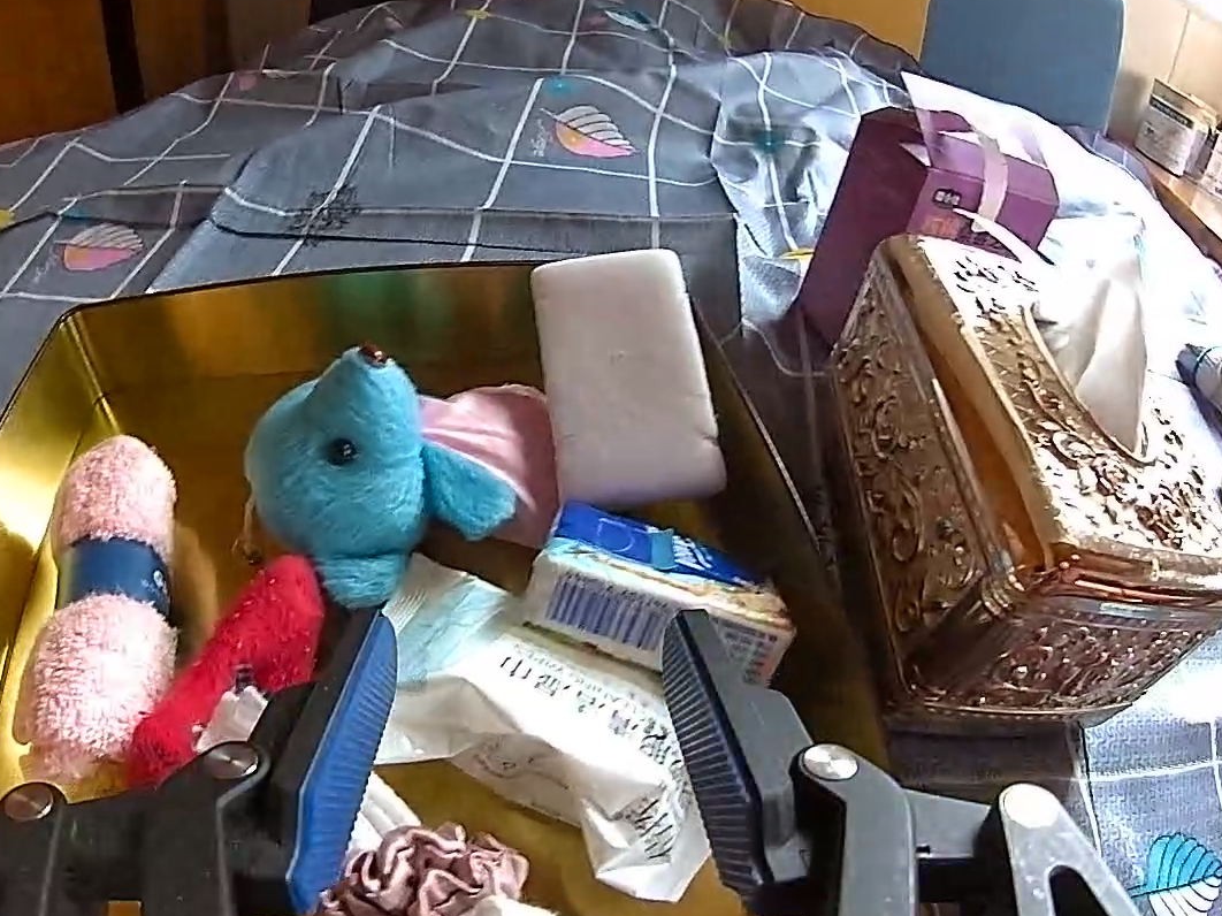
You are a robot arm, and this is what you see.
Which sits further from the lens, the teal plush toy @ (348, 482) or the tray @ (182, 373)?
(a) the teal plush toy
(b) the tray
(b) the tray
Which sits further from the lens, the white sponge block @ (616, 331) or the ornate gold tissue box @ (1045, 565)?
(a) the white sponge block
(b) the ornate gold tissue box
(a) the white sponge block
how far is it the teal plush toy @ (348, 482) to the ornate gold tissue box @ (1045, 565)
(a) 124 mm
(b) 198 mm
(b) 198 mm
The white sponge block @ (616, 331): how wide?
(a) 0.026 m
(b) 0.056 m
(b) 0.056 m
